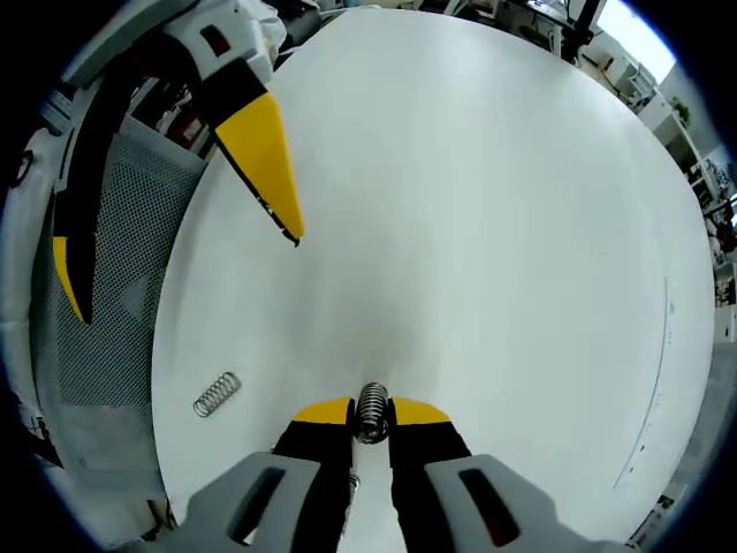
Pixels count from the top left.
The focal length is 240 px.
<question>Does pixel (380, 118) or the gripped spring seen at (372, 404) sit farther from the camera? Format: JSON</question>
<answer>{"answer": "pixel (380, 118)"}</answer>
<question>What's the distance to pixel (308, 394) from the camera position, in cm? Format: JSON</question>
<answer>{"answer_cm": 14.5}</answer>
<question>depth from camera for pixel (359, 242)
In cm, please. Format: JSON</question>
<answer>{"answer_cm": 15.8}</answer>
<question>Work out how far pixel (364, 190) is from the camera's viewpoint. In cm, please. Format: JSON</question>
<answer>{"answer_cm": 16.3}</answer>
